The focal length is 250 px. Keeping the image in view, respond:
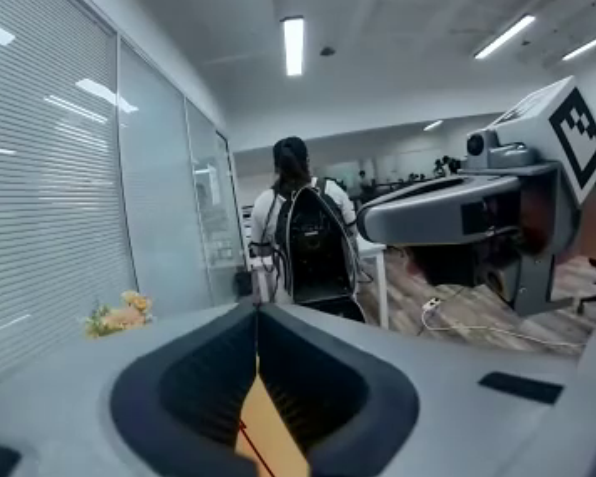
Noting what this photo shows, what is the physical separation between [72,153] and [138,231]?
0.537m

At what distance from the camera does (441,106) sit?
3670 millimetres

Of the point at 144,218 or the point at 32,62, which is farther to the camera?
the point at 144,218

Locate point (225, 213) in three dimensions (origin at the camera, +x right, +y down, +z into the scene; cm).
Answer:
(-85.5, -28.2, 289.1)

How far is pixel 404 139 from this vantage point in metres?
4.264

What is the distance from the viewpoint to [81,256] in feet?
2.389

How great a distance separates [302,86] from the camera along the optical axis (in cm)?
353.9

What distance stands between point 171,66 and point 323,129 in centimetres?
268.6

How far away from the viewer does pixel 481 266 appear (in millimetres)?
185

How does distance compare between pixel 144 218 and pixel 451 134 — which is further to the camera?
pixel 451 134

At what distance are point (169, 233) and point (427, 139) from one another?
4.611 metres

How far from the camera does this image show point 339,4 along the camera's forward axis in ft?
6.843

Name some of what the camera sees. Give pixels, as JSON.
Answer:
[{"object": "backpack", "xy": [303, 231]}]

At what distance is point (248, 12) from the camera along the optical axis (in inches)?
76.58

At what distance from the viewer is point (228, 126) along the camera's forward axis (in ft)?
11.402

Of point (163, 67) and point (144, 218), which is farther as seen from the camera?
point (163, 67)

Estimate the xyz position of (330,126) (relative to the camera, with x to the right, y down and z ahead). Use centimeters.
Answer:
(55.5, -173.4, 372.2)

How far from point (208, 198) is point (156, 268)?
45.48 inches
